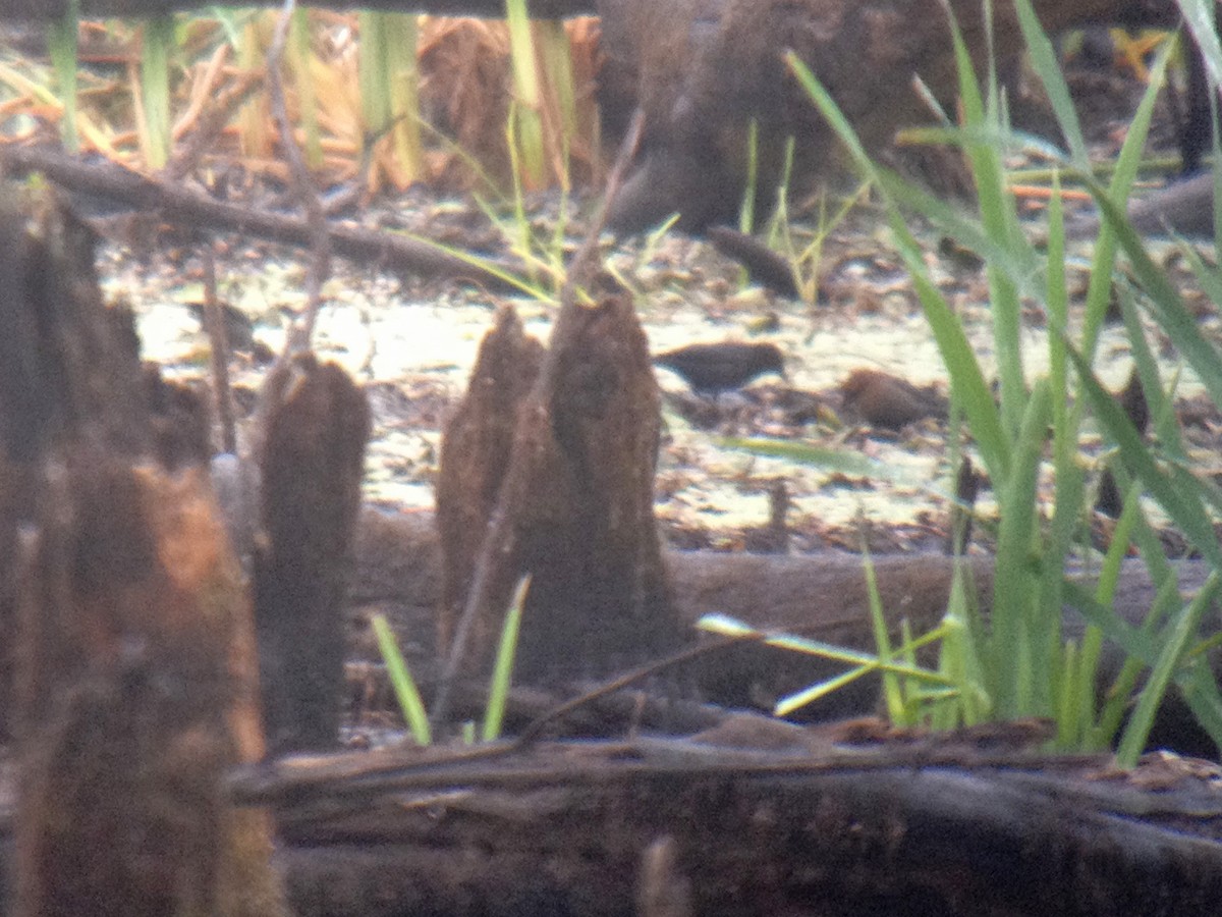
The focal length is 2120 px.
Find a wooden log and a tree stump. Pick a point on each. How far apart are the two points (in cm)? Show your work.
Wooden log: pixel (306, 545), depth ≈ 285.3 cm
Tree stump: pixel (558, 497), depth ≈ 313.5 cm
Offset across the image ≈ 33.8 cm
Depth offset = 313.5 - 285.3 = 28.2 cm
Total distance = √(offset across the image² + depth offset²) = √(33.8² + 28.2²) = 44.0 cm
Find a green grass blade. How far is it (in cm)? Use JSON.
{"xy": [505, 664], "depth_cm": 274.5}
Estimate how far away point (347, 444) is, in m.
2.895
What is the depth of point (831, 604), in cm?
349.7
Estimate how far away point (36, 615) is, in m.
2.137
